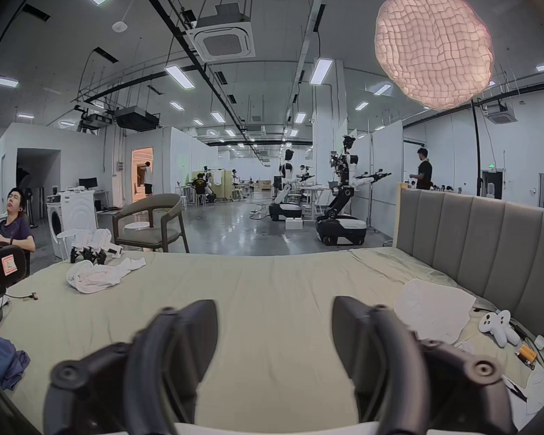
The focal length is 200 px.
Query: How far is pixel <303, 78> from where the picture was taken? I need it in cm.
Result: about 556 cm
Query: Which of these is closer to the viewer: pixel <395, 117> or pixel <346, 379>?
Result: pixel <346, 379>
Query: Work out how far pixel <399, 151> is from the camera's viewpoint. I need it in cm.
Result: about 224 cm
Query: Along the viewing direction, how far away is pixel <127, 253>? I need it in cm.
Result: about 95 cm
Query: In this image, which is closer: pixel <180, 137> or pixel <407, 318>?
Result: pixel <407, 318>
